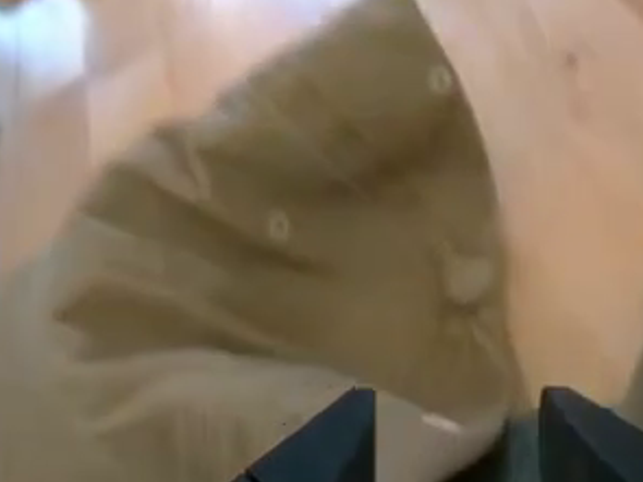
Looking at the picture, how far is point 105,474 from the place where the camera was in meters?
0.194

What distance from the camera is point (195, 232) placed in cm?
21.7

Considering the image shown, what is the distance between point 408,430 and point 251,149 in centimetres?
9.6

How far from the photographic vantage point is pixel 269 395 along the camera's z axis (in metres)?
0.176

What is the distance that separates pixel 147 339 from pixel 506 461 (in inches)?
4.17

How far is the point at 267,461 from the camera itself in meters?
0.079

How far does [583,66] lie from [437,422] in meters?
0.150

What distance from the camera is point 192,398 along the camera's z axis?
0.183 meters

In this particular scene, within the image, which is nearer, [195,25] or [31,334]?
[31,334]

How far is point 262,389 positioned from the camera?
0.585ft

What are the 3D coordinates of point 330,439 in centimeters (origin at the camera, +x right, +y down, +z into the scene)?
(0.1, 2.4, 8.4)

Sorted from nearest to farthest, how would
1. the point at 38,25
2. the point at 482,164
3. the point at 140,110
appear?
the point at 482,164
the point at 140,110
the point at 38,25

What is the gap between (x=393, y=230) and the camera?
0.224 meters

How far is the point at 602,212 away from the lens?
0.702 ft

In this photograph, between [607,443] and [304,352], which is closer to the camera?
[607,443]

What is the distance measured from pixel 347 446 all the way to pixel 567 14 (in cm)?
23.3

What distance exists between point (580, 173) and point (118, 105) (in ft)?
0.777

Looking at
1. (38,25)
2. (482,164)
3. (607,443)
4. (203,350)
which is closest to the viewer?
(607,443)

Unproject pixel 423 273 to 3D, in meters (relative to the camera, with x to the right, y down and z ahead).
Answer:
(0.032, 0.010, 0.218)

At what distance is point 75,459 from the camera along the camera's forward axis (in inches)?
7.79

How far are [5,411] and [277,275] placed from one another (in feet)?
0.287

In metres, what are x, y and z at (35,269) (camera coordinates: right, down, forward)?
(-0.084, 0.009, 0.218)
